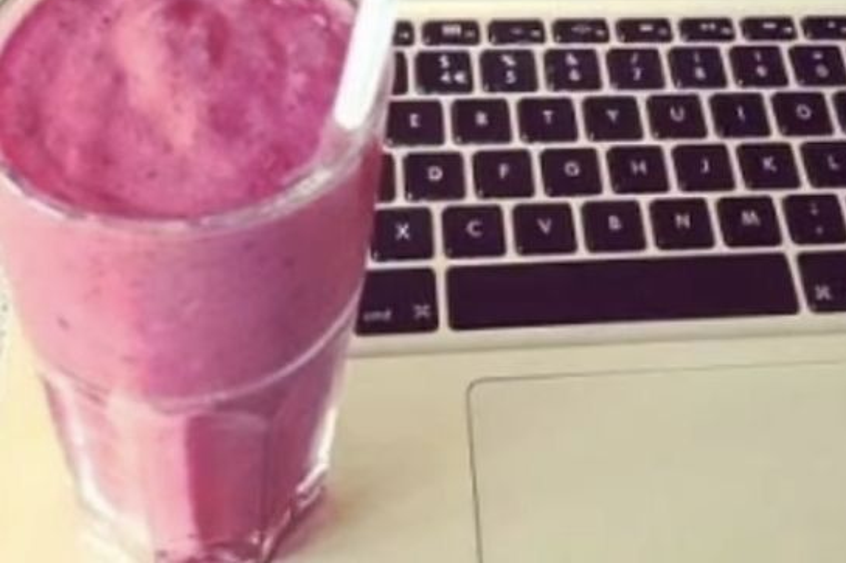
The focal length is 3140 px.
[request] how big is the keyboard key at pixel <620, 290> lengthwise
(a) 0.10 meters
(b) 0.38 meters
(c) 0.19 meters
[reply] a
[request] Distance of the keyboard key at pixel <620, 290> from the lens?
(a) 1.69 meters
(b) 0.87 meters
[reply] b
